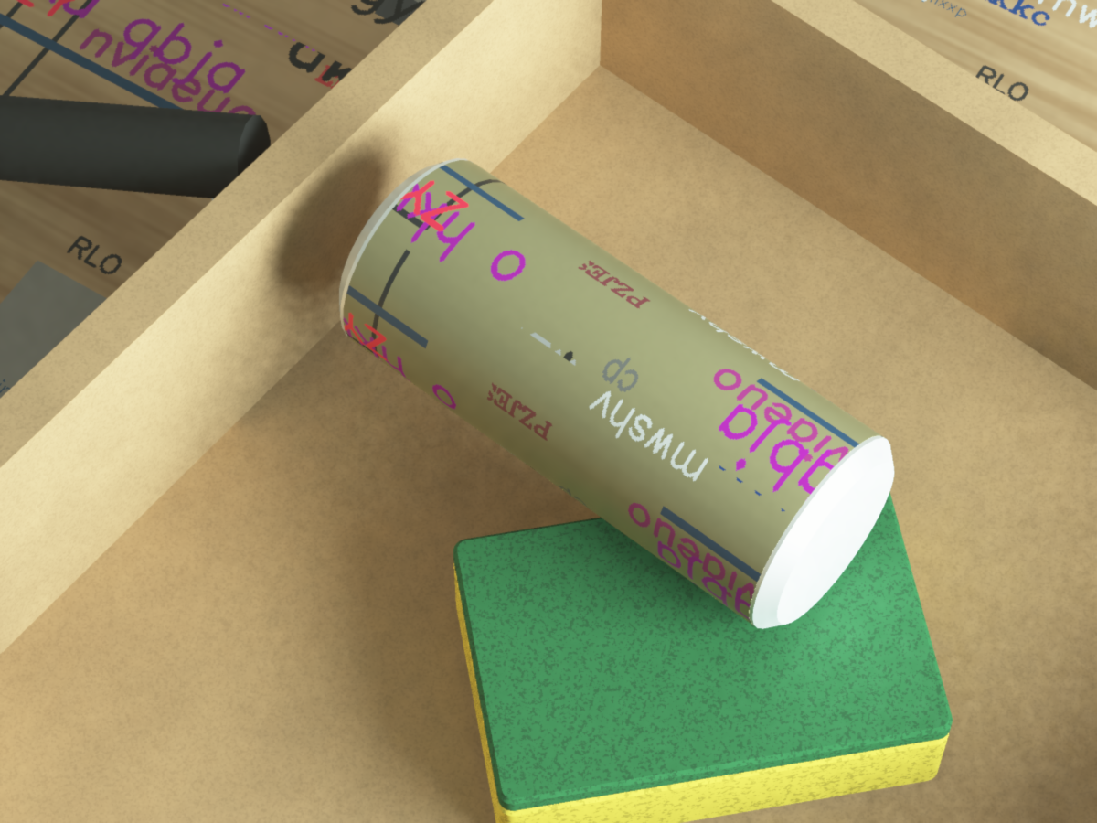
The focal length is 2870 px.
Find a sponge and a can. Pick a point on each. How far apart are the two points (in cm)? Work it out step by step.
Sponge: pixel (687, 681), depth ≈ 67.5 cm
Can: pixel (615, 390), depth ≈ 65.7 cm
Difference across the image ≈ 7.1 cm
Depth difference = 67.5 - 65.7 = 1.8 cm
Total distance = √(difference across the image² + depth difference²) = √(7.1² + 1.8²) = 7.3 cm
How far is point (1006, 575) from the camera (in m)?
0.725
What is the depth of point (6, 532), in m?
0.678
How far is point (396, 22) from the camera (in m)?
0.817
